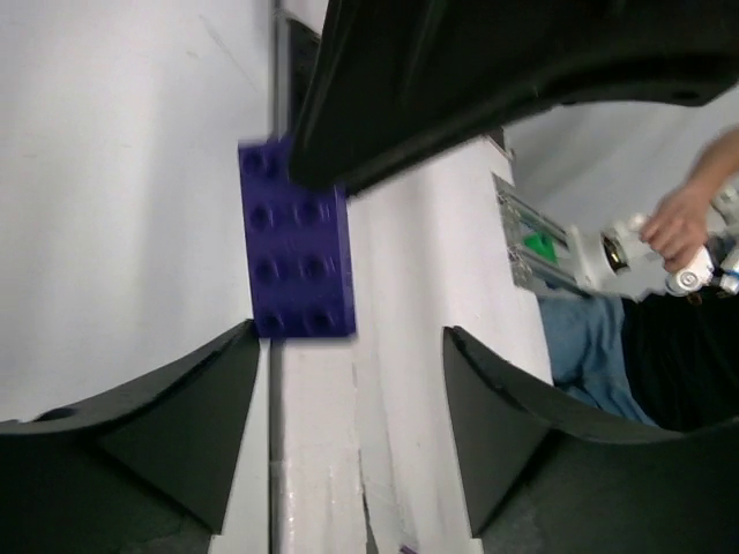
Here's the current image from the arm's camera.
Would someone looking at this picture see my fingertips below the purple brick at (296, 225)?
Yes
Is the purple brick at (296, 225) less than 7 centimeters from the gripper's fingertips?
Yes
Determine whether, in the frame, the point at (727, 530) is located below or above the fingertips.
Below
